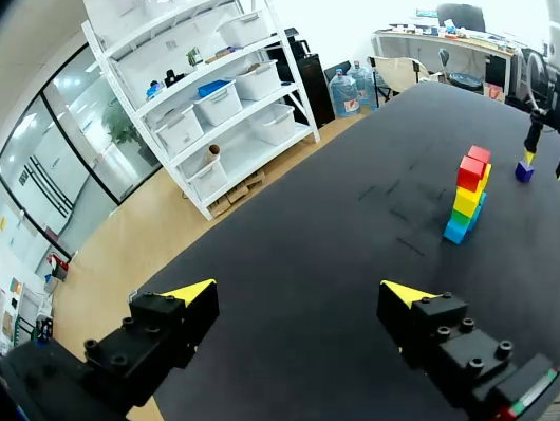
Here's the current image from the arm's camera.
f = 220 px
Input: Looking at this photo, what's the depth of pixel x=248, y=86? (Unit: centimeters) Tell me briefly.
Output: The camera is separated from pixel x=248, y=86 by 134.4 centimeters.
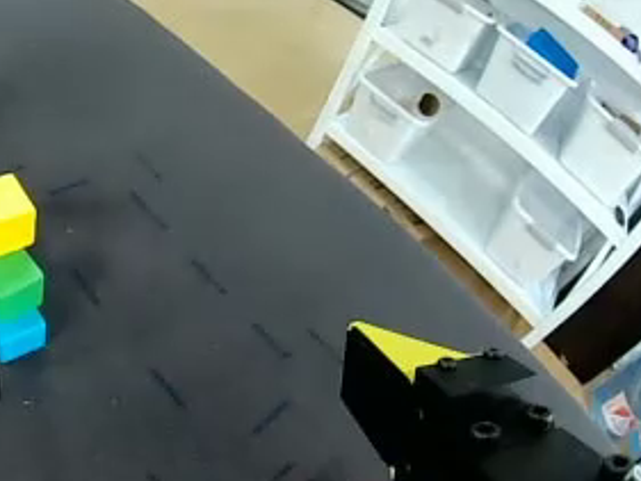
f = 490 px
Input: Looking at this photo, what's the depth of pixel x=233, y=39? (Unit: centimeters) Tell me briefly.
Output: The camera is separated from pixel x=233, y=39 by 222.5 centimeters.
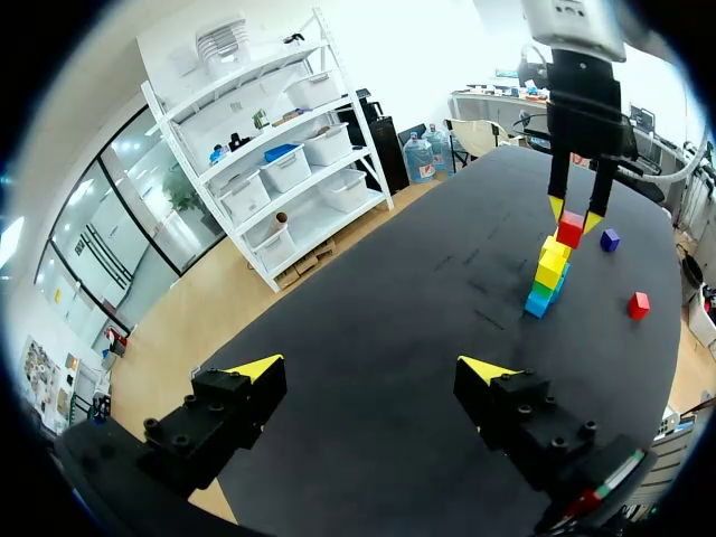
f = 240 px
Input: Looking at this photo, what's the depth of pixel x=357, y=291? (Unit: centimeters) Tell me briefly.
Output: The camera is separated from pixel x=357, y=291 by 40.7 centimeters.
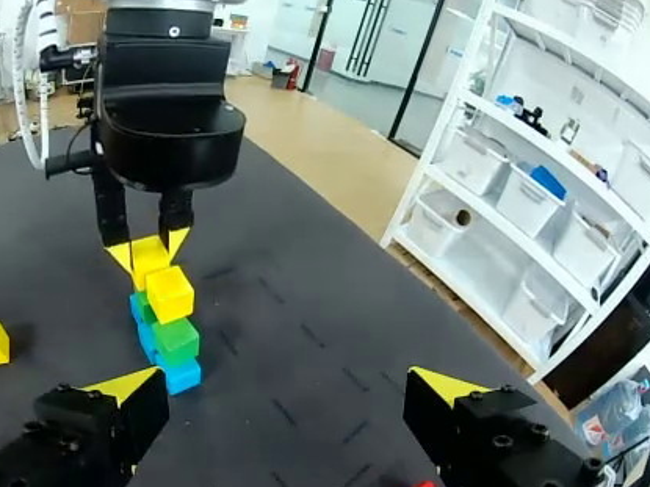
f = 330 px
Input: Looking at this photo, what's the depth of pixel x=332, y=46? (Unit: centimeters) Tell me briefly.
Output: The camera is separated from pixel x=332, y=46 by 350.3 centimeters.
